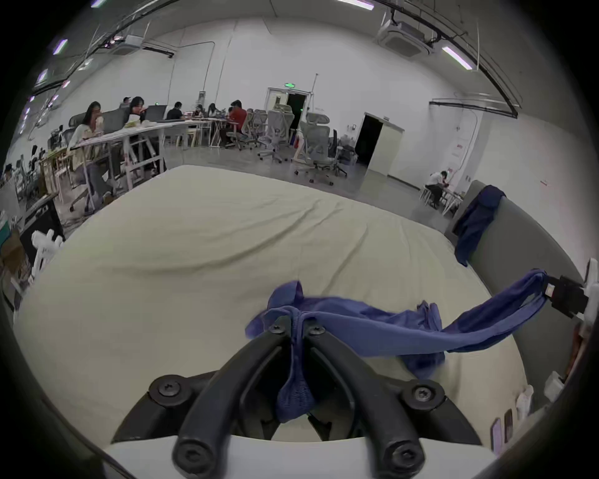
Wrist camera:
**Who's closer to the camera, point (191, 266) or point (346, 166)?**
point (191, 266)

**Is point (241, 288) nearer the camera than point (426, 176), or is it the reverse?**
point (241, 288)

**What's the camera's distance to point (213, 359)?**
23.4 cm

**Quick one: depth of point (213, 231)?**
49.8 cm

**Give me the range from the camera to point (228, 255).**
43.7 cm

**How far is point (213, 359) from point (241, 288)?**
16.7 cm

